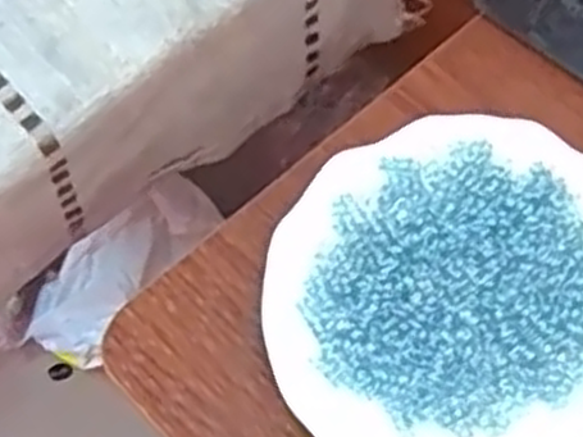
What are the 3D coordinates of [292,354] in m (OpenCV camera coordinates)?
(0.001, 0.058, 0.396)

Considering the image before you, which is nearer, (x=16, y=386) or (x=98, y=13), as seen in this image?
(x=98, y=13)

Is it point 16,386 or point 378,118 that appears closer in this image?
point 378,118

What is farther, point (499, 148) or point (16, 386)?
point (16, 386)

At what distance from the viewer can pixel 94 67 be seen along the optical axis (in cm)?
53.1

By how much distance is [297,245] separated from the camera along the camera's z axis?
0.422 m

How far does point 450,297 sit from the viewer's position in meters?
0.406

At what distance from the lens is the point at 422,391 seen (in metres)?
0.397

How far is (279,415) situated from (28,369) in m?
0.601

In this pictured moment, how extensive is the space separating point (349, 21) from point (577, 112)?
211 mm

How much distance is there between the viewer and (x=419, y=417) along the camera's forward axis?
1.296 ft

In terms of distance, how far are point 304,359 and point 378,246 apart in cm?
6.3

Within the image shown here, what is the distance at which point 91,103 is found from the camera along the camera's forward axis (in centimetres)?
52.4

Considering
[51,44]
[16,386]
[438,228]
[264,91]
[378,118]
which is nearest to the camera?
[438,228]

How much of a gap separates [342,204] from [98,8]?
0.709ft

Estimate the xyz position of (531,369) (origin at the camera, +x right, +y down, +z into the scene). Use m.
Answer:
(0.102, 0.065, 0.398)

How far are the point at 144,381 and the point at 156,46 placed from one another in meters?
0.208

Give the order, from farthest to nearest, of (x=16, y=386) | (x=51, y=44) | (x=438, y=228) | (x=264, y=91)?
1. (x=16, y=386)
2. (x=264, y=91)
3. (x=51, y=44)
4. (x=438, y=228)

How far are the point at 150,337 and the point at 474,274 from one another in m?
0.149

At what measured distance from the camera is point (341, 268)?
417 mm

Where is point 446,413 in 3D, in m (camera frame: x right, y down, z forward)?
(0.066, 0.082, 0.394)

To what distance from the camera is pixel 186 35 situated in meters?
0.548

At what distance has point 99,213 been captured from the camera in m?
0.618
